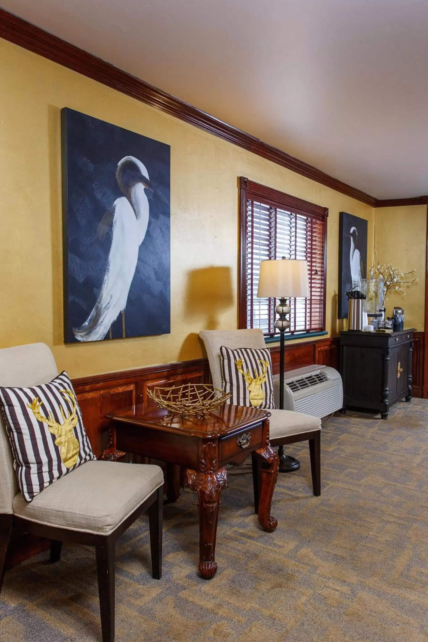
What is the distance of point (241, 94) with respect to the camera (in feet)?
9.87

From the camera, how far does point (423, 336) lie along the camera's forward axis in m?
6.21

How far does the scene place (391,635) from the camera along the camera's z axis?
1843mm

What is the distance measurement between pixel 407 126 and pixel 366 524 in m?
2.75

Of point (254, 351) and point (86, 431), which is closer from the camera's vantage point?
point (86, 431)

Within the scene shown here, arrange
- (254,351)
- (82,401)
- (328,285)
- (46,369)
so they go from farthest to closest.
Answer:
(328,285)
(254,351)
(82,401)
(46,369)

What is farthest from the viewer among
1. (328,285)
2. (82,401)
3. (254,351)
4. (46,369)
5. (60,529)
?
(328,285)

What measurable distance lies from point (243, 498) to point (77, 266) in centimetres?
171

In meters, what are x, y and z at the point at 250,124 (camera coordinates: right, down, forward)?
(0.26, -1.40, 3.53)

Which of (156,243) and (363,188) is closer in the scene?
(156,243)

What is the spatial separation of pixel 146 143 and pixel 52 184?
0.73m

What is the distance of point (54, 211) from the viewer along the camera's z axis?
2.44 m

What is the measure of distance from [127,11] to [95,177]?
0.78 metres

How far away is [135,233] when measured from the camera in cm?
285

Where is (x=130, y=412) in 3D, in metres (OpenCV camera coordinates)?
(-0.44, 0.48, 2.62)

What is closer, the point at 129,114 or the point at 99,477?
the point at 99,477

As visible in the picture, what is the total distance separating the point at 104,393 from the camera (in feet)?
8.99

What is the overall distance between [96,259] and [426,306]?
4865 millimetres

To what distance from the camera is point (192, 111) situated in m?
3.23

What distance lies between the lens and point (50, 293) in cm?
244

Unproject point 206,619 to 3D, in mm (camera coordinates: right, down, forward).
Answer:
(-29, 1148, 1923)

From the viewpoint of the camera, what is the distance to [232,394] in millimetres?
3109

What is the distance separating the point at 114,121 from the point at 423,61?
1679 millimetres
